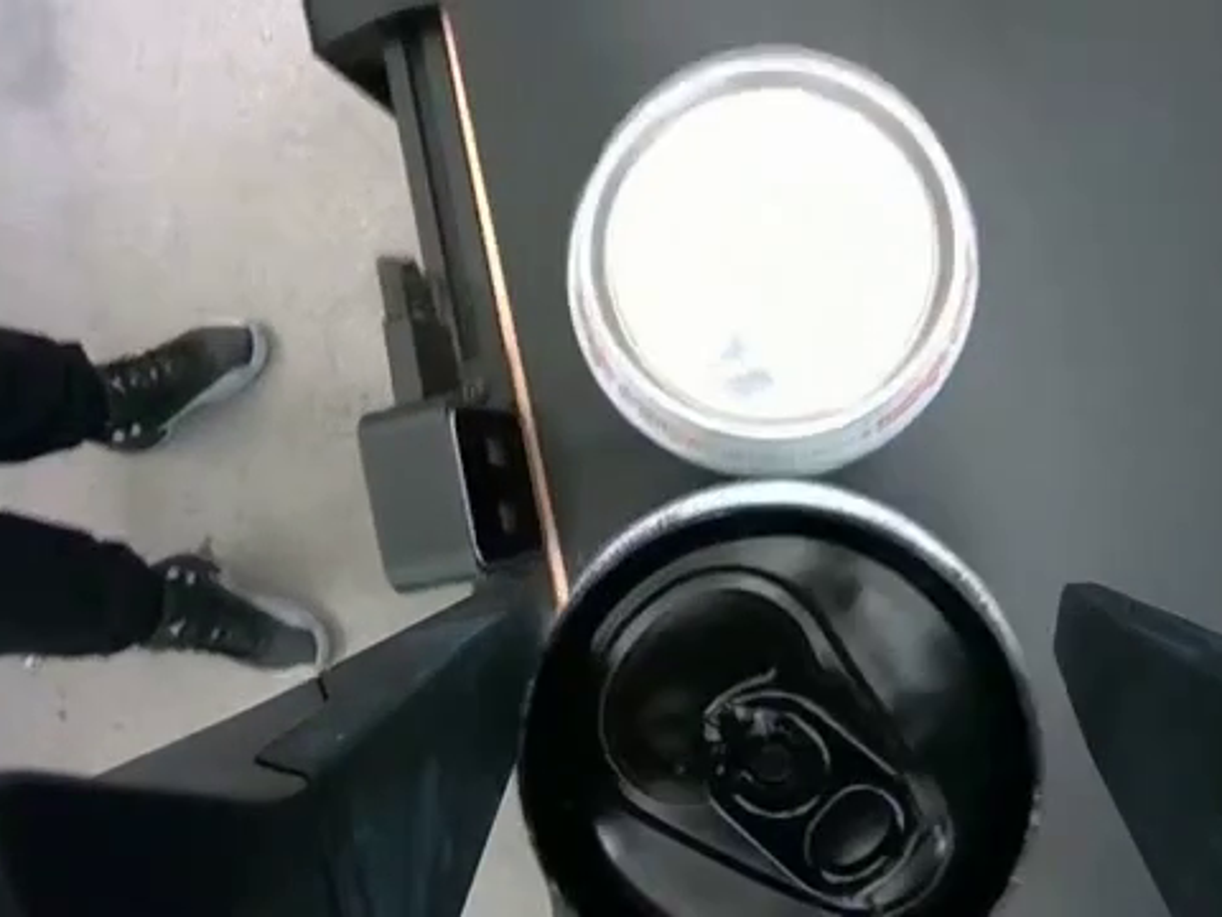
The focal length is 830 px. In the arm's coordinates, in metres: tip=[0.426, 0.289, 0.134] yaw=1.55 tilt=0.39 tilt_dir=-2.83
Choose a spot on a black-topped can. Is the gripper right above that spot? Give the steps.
Black-topped can: pixel (772, 727)
Going straight down, the gripper lands at: (803, 602)
Gap right in the picture ≈ -0.002 m
Gap up in the picture ≈ -0.008 m
Picture right, in the arm's axes = (cos(yaw), sin(yaw)) = (cos(1.55), sin(1.55)) = (0.021, 1.000)
Picture up, in the arm's axes = (-sin(yaw), cos(yaw)) = (-1.000, 0.021)
Move = gap right × picture right + gap up × picture up = -0.002 × (0.021, 1.000) + (-0.008) × (-1.000, 0.021) = (0.008, -0.002) m
Goal = tip + move = (0.426, 0.289) + (0.008, -0.002) = (0.434, 0.287) m
Length of the move = √(0.008² + (-0.002)²) = 0.008 m
Lined up (within 0.02 m)? 0.008 < 0.02, so yes
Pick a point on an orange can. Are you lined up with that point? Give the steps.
Orange can: pixel (772, 268)
Going straight down, the gripper lands at: (803, 602)
Gap right in the picture ≈ -0.005 m
Gap up in the picture ≈ 0.048 m
Picture right, in the arm's axes = (cos(yaw), sin(yaw)) = (cos(1.55), sin(1.55)) = (0.021, 1.000)
Picture up, in the arm's axes = (-sin(yaw), cos(yaw)) = (-1.000, 0.021)
Move = gap right × picture right + gap up × picture up = -0.005 × (0.021, 1.000) + 0.048 × (-1.000, 0.021) = (-0.048, -0.004) m
Goal = tip + move = (0.426, 0.289) + (-0.048, -0.004) = (0.378, 0.285) m
Length of the move = √((-0.048)² + (-0.004)²) = 0.048 m
Lined up (within 0.02 m)? 0.048 ≥ 0.02, so no
